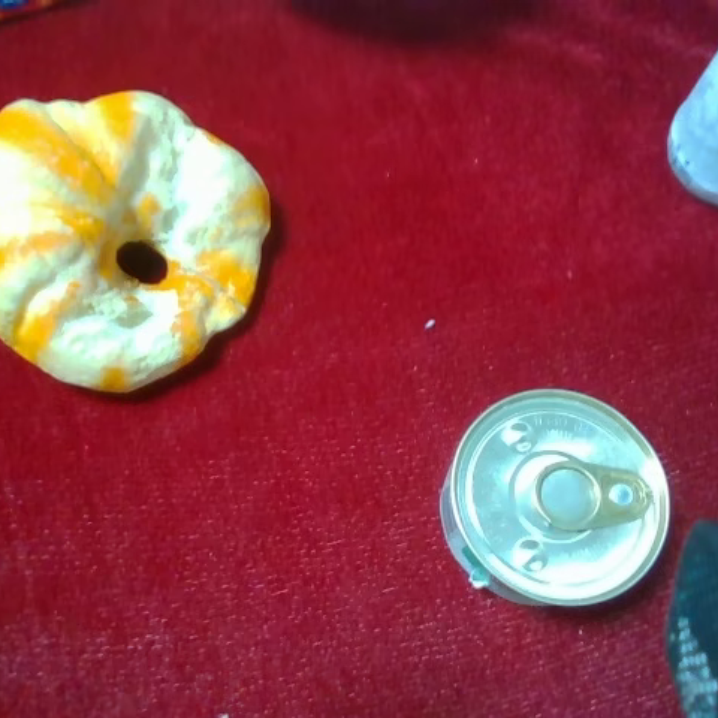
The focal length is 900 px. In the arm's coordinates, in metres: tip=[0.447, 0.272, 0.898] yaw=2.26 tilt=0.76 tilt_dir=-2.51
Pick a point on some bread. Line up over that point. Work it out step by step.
Bread: at (115, 238)
Going straight down, the gripper lands at: (282, 652)
Gap right in the image: about -0.056 m
Gap up in the image: about 0.135 m
Image right, in the arm's axes = (cos(yaw), sin(yaw)) = (cos(2.26), sin(2.26)) = (-0.636, 0.772)
Image up, in the arm's axes = (-sin(yaw), cos(yaw)) = (-0.772, -0.636)
Move = gap right * image right + gap up * image up = -0.056 * (-0.636, 0.772) + 0.135 * (-0.772, -0.636) = (-0.069, -0.129) m
Goal = tip + move = (0.447, 0.272) + (-0.069, -0.129) = (0.378, 0.143) m
Length of the move = sqrt((-0.069)^2 + (-0.129)^2) = 0.146 m
Lined up before moving (within 0.02 m)? 0.146 >= 0.02, so no
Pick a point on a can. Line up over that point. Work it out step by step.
Can: at (555, 497)
Going straight down, the gripper lands at: (282, 652)
Gap right in the image: about 0.082 m
Gap up in the image: about 0.043 m
Image right, in the arm's axes = (cos(yaw), sin(yaw)) = (cos(2.26), sin(2.26)) = (-0.636, 0.772)
Image up, in the arm's axes = (-sin(yaw), cos(yaw)) = (-0.772, -0.636)
Move = gap right * image right + gap up * image up = 0.082 * (-0.636, 0.772) + 0.043 * (-0.772, -0.636) = (-0.085, 0.036) m
Goal = tip + move = (0.447, 0.272) + (-0.085, 0.036) = (0.362, 0.308) m
Length of the move = sqrt((-0.085)^2 + 0.036^2) = 0.092 m
Lined up before moving (within 0.02 m)? 0.092 >= 0.02, so no
